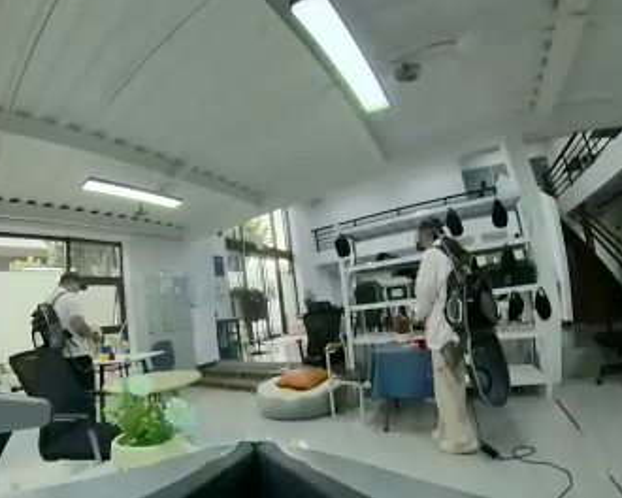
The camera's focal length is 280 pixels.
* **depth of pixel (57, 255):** 3.21 metres
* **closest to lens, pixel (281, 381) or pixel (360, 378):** pixel (360, 378)
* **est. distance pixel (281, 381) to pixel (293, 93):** 2.80 metres
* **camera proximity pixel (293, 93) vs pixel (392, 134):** pixel (293, 93)
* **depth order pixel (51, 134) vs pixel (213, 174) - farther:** pixel (213, 174)
